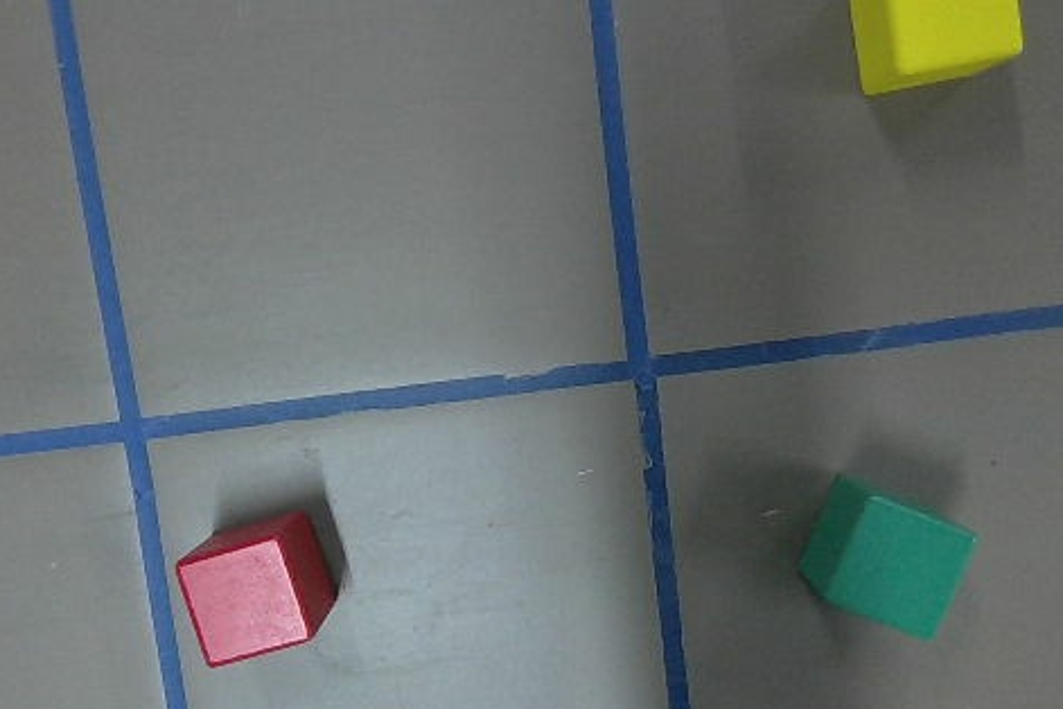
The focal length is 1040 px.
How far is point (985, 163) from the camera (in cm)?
46.7
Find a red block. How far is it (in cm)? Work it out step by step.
Location: (256, 583)
Endpoints: (189, 608), (326, 569)
Apparent size = sqrt((326 - 189)^2 + (608 - 569)^2) = 142 px
Real size: about 6.4 cm
Depth = focal length * real size / apparent size = 1040 * 6.4 / 142 = 46.9 cm
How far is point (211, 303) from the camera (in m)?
0.484
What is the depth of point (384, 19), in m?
0.467
